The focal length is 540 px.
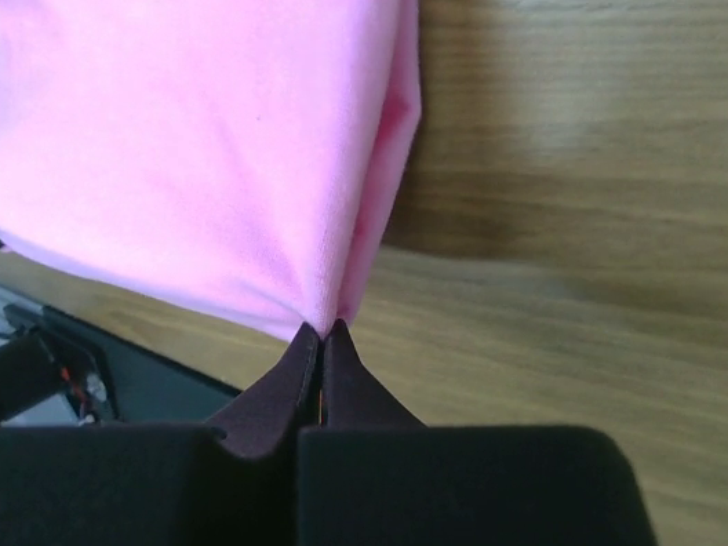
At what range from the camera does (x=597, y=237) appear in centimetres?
14.8

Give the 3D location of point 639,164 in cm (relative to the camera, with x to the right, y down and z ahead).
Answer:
(6.8, -2.7, 13.4)

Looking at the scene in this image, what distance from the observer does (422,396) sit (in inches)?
8.53

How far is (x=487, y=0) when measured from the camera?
140mm

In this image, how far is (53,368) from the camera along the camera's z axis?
0.471 metres

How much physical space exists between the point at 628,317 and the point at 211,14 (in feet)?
0.535

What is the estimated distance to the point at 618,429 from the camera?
16.8 centimetres

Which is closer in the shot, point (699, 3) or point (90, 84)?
point (699, 3)

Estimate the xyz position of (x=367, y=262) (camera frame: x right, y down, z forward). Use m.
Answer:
(0.001, -0.003, 0.157)

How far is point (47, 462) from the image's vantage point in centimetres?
3.3

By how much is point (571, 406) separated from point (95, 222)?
0.620 feet

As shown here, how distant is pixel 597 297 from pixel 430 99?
0.246 feet

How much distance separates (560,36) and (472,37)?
0.079 feet

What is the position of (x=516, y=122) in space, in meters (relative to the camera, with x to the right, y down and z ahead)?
(0.042, -0.042, 0.149)

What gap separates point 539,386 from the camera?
18.0cm

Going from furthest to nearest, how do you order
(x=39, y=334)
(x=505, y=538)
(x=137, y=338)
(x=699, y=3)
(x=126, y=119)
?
(x=39, y=334), (x=137, y=338), (x=126, y=119), (x=699, y=3), (x=505, y=538)

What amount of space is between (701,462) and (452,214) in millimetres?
100

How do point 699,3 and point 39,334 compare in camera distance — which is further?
point 39,334

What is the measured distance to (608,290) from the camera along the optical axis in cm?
15.2

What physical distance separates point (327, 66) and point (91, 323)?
0.354m

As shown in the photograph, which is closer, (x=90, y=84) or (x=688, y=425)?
(x=688, y=425)

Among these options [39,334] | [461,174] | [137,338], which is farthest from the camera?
[39,334]

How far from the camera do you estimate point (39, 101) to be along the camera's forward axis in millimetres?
240
